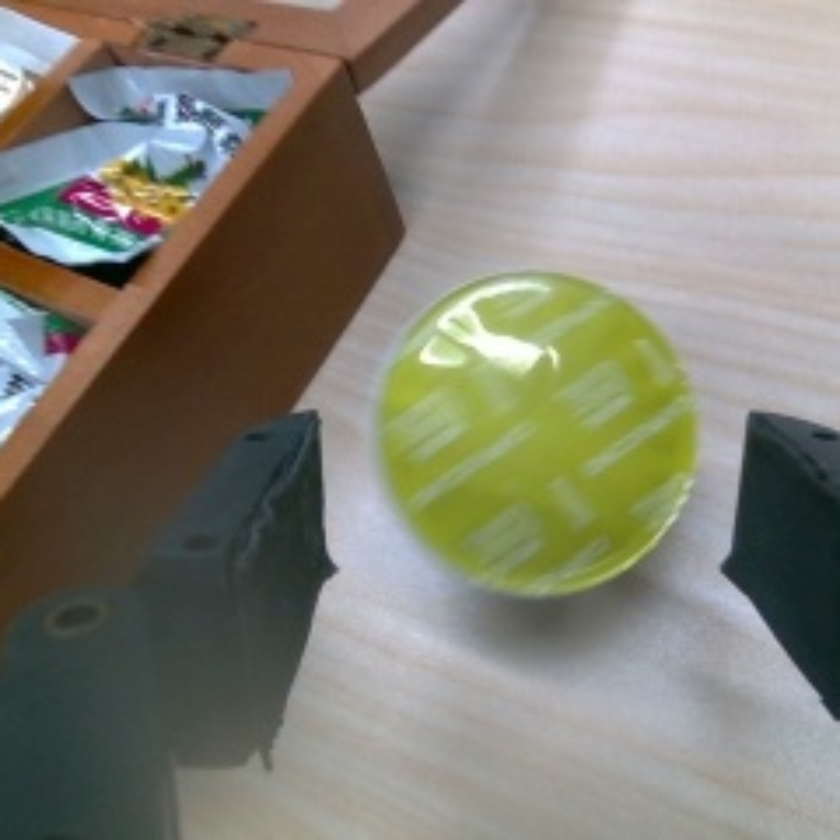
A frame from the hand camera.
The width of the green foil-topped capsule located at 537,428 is 5.1 centimeters.
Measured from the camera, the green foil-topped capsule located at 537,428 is 12.2 centimeters away.
